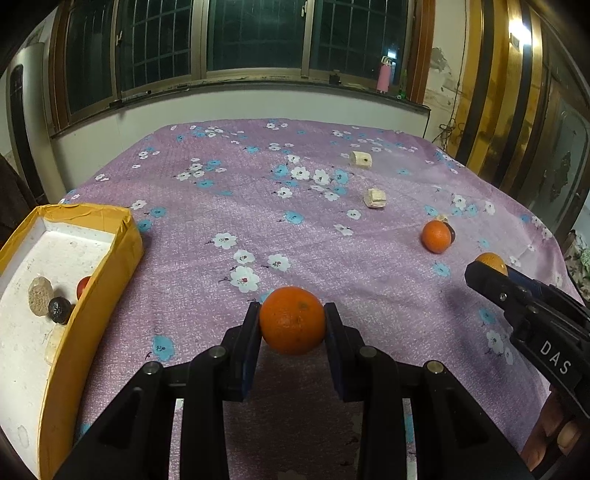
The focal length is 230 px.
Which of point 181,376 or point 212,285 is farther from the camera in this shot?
point 212,285

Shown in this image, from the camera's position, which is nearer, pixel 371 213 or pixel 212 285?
pixel 212 285

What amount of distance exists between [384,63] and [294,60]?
483 mm

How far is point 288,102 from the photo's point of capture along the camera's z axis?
3.292 feet

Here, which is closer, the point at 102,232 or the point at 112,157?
the point at 102,232

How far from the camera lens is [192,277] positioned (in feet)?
0.540

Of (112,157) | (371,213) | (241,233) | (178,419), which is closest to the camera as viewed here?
(178,419)

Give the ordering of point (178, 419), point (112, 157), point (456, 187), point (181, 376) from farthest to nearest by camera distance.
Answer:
point (112, 157)
point (456, 187)
point (178, 419)
point (181, 376)

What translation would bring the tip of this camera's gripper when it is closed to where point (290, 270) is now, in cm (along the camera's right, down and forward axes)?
(-0.2, -1.8, 4.5)

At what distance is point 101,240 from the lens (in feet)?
0.579

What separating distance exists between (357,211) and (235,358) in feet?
0.675

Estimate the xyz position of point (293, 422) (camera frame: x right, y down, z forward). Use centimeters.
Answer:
(0.0, 9.3, 9.7)

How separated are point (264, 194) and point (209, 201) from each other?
6.4 centimetres

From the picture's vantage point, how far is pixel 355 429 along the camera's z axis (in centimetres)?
9.4

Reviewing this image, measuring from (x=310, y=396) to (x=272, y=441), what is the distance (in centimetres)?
3.4

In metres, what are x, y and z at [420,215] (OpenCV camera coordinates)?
(0.158, -0.042, 0.248)

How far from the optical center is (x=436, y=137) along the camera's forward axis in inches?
42.45

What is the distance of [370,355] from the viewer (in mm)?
73

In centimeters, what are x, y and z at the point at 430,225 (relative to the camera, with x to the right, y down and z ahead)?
(13.8, -2.4, 19.7)

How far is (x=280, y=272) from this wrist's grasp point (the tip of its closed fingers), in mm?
48

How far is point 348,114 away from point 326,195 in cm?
106.1

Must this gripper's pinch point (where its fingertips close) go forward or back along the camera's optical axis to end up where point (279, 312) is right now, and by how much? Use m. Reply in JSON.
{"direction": "back", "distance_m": 0.034}

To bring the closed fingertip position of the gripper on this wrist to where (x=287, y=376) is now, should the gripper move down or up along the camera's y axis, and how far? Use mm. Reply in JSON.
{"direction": "down", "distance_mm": 38}

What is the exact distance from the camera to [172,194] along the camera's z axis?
0.248 meters

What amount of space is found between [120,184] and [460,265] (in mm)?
450

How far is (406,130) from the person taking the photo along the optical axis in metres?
1.077

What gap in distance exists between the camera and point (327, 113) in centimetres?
104.6
